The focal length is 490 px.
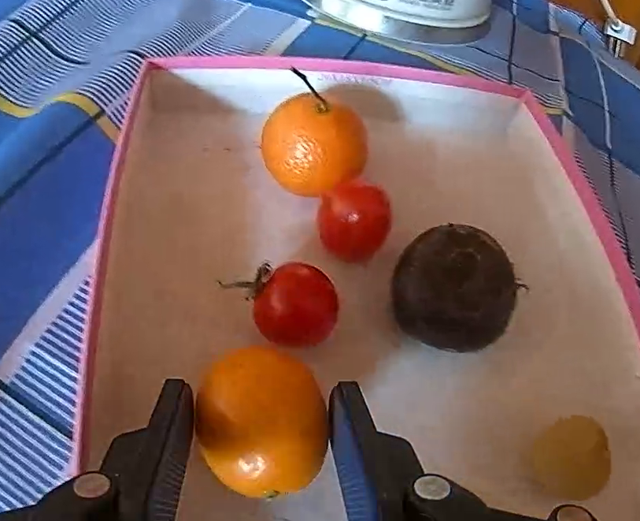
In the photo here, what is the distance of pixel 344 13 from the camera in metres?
0.284

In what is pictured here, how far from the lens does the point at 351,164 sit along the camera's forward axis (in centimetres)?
17.4

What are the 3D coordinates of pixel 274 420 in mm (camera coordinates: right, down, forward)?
(-10, 37, 108)

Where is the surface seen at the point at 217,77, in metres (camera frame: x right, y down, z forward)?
(-0.043, -0.079, 0.196)

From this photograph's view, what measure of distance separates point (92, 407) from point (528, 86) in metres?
0.294

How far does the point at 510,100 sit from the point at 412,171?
69 mm

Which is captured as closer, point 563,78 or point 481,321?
point 481,321

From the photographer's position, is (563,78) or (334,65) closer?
(334,65)

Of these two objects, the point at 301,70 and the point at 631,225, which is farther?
the point at 631,225

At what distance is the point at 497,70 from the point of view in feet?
0.918

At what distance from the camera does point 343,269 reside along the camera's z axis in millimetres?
172

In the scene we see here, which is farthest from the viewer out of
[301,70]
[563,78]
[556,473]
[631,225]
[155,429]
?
[563,78]

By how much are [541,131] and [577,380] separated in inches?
4.58

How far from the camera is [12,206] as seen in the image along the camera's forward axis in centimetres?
14.4

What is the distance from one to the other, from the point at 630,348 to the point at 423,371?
8.6 cm

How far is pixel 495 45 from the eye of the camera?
0.307 meters

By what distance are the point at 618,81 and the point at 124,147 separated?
38.6 centimetres

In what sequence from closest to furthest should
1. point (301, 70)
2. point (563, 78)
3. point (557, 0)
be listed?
1. point (301, 70)
2. point (563, 78)
3. point (557, 0)

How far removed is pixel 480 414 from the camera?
0.150 meters

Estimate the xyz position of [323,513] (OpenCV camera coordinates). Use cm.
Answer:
(0.3, 7.2, 12.5)

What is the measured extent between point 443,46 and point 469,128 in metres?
0.094

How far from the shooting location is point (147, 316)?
0.481ft

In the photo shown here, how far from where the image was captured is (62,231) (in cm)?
15.7
